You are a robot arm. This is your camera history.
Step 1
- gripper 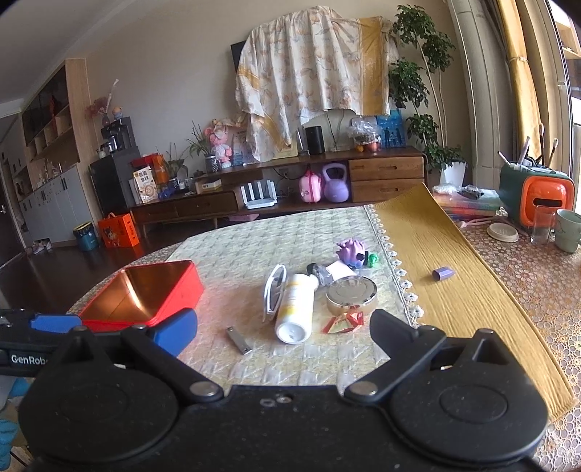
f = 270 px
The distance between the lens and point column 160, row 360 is 66 millimetres.
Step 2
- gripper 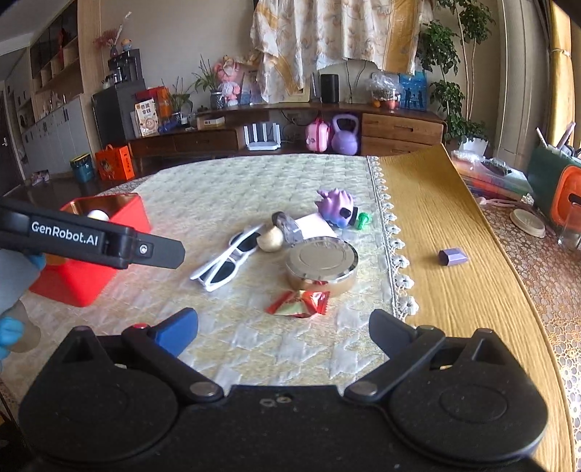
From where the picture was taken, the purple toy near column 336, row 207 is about 322 millimetres away.
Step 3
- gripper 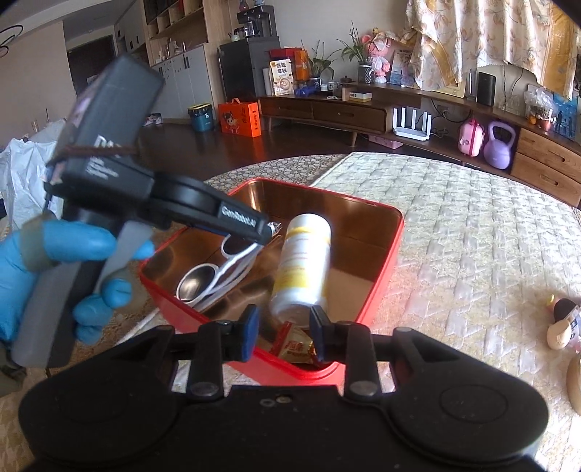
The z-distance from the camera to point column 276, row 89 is 1947 millimetres.
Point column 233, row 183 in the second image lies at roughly 509 millimetres from the camera.
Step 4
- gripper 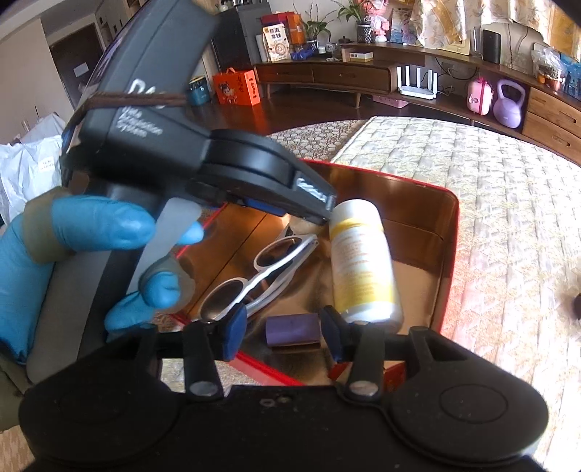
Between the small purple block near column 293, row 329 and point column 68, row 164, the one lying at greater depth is the small purple block near column 293, row 329.
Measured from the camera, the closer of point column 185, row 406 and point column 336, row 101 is point column 185, row 406.
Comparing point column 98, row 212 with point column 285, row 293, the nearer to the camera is point column 98, row 212.
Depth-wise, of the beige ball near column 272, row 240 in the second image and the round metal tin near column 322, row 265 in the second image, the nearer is the round metal tin.
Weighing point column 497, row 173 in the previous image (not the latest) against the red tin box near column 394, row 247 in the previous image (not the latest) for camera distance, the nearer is the red tin box near column 394, row 247 in the previous image (not the latest).
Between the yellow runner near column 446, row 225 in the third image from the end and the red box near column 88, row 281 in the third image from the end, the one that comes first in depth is the red box.
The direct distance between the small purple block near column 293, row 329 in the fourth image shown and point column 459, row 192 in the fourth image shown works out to 254 millimetres.
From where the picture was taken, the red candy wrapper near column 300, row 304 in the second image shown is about 229 millimetres away.
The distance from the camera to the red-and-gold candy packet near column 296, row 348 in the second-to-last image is 190 millimetres.
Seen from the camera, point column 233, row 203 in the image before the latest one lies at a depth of 152 millimetres.
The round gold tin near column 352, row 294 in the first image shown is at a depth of 367 millimetres.
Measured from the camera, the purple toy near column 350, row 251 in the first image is 441 millimetres away.
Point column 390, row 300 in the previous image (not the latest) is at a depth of 236 millimetres.
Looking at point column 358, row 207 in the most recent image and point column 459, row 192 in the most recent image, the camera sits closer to point column 358, row 207 in the most recent image.
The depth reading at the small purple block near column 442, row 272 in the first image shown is 378 millimetres.
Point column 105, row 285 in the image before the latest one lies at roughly 138 millimetres from the camera.
